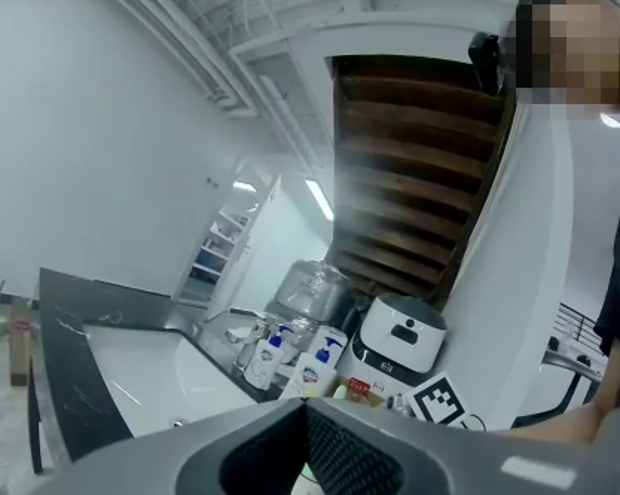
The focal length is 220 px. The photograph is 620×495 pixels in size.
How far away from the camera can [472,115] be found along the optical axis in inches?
52.34

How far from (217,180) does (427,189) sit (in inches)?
88.06

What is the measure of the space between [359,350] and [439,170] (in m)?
1.496

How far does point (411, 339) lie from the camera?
1.221m

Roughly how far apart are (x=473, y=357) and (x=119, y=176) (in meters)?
2.820

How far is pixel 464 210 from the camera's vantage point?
1.619 metres

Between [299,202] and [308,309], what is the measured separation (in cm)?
288.6

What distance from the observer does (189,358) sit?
55.1 cm

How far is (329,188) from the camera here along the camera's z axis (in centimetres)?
329.7

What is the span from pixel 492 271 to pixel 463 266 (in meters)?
1.112

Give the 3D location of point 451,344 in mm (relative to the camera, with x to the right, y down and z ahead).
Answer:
(1010, 646, 1326)

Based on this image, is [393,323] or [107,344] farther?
[393,323]

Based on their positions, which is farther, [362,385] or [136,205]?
[136,205]

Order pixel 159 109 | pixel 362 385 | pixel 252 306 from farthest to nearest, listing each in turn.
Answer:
pixel 252 306, pixel 159 109, pixel 362 385

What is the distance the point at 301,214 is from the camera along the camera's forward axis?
4.511m

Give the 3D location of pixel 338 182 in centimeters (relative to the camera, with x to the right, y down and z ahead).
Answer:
(26.7, -63.1, 216.0)

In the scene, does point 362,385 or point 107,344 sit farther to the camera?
point 362,385

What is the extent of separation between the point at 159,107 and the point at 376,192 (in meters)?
2.155

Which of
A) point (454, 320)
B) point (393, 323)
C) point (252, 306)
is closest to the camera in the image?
point (393, 323)

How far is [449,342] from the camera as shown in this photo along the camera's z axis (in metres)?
1.376

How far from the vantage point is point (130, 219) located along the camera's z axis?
1814 mm

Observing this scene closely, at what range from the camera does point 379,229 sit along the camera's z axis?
2.283 m

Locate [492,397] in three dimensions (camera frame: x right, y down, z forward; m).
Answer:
(0.616, 0.464, 0.507)
